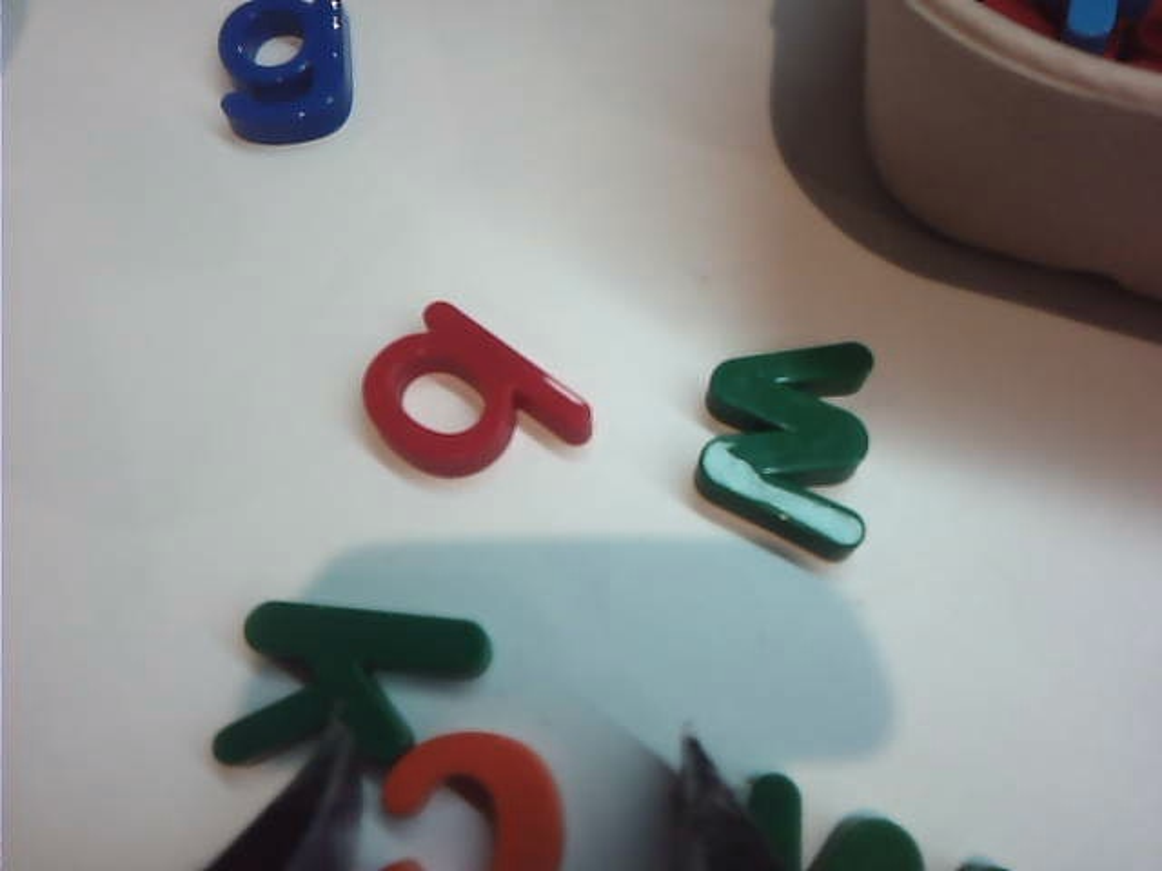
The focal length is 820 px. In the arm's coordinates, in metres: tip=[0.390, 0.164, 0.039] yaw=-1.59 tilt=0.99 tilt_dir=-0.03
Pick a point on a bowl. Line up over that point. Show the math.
Bowl: pixel (1017, 147)
Spot straight below the gripper: (519, 759)
Offset right in the image ≈ 0.060 m
Offset up in the image ≈ 0.070 m
Image right, in the arm's axes = (cos(yaw), sin(yaw)) = (cos(-1.59), sin(-1.59)) = (-0.019, -1.000)
Image up, in the arm's axes = (-sin(yaw), cos(yaw)) = (1.000, -0.019)
Move = offset right × image right + offset up × image up = 0.060 × (-0.019, -1.000) + 0.070 × (1.000, -0.019) = (0.069, -0.061) m
New position = tip + move = (0.390, 0.164) + (0.069, -0.061) = (0.459, 0.103) m
Distance to move = √(0.069² + (-0.061)²) = 0.092 m
Already lined up (within 0.02 m)? 0.092 ≥ 0.02, so no
